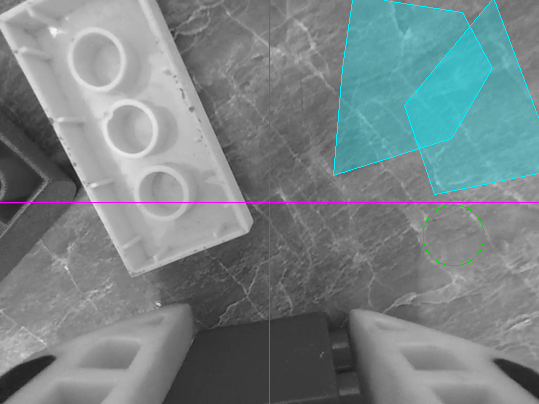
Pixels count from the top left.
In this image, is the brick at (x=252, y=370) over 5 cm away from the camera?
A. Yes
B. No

A

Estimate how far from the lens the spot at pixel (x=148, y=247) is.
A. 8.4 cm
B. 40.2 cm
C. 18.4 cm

A

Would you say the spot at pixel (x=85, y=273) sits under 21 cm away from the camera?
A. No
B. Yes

B

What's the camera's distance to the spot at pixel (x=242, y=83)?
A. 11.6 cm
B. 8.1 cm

B

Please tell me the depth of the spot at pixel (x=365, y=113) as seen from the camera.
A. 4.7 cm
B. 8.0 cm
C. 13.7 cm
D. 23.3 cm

B

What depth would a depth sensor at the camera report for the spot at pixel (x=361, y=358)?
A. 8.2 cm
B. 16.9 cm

A

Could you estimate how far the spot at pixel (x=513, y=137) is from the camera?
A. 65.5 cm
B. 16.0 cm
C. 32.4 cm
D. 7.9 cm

D

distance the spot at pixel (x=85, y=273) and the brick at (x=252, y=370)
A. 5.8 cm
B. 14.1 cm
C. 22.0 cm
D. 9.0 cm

A

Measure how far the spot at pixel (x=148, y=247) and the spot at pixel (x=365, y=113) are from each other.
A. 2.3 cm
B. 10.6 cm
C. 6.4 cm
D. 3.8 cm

C

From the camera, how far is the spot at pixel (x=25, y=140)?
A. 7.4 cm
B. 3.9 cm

A

